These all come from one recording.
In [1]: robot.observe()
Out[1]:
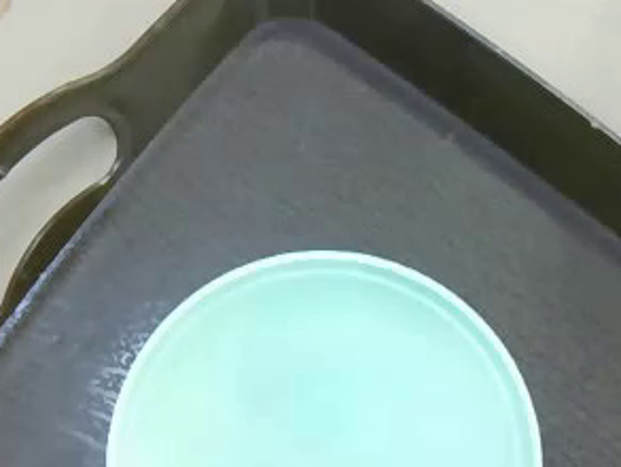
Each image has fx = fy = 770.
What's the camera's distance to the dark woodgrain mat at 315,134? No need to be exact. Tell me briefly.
About 27 centimeters.
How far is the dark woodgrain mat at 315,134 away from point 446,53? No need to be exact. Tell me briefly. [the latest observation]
Estimated: 5 centimeters.
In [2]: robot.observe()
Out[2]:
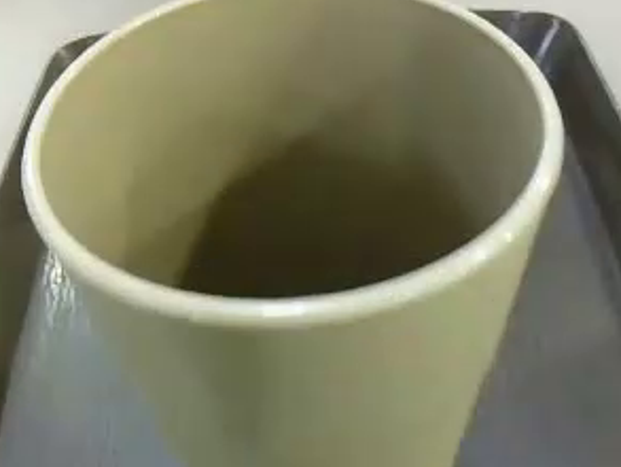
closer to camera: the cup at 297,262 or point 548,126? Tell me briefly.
Looks like point 548,126.
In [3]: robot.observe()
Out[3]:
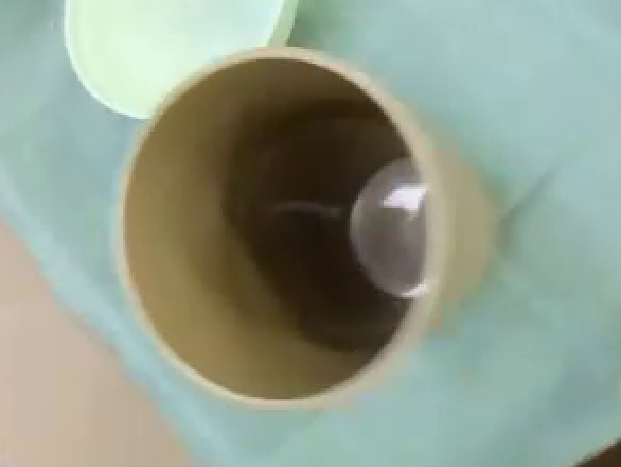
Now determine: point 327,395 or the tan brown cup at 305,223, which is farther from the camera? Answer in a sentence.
The tan brown cup at 305,223, it's more distant.
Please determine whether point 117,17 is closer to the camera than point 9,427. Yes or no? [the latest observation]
Yes.
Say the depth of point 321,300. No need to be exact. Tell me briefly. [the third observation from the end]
Depth: 20 centimeters.
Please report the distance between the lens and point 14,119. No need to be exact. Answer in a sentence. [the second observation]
The depth is 41 centimeters.
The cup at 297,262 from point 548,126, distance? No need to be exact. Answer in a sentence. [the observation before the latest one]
I'd say 10 centimeters.
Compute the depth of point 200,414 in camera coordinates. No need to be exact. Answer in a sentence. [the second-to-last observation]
Its depth is about 12 centimeters.
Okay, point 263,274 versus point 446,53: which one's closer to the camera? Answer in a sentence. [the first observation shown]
I'd say point 263,274.
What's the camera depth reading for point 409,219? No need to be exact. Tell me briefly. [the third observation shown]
32 centimeters.
